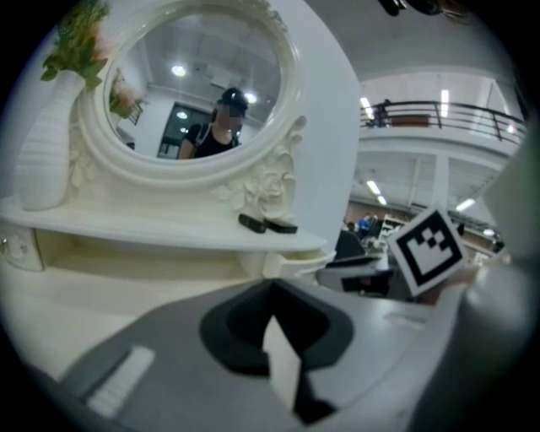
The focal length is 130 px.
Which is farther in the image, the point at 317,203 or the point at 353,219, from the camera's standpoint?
the point at 353,219

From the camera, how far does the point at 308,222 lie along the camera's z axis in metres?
0.520

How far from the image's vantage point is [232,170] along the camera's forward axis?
0.243 meters

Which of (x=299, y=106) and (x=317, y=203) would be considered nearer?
(x=299, y=106)

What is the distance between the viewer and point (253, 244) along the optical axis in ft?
0.593

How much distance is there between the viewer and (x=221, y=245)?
0.512ft

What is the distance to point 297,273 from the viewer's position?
187 millimetres

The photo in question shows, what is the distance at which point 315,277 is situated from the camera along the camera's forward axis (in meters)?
0.189

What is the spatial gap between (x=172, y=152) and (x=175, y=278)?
0.220 metres

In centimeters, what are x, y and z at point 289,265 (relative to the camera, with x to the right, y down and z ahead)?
(2.8, 7.5, 18.4)

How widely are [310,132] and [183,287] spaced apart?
0.568 metres

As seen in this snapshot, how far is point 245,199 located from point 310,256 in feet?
0.636

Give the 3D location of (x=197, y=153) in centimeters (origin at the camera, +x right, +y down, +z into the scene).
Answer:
(-14.1, -12.0, 21.2)

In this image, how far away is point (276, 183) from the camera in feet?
0.989

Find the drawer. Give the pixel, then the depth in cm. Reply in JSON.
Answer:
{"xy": [295, 262], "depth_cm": 18.6}

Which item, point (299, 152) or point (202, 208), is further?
point (299, 152)

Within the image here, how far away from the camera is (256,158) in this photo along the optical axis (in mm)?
263

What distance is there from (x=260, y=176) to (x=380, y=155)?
3184 millimetres
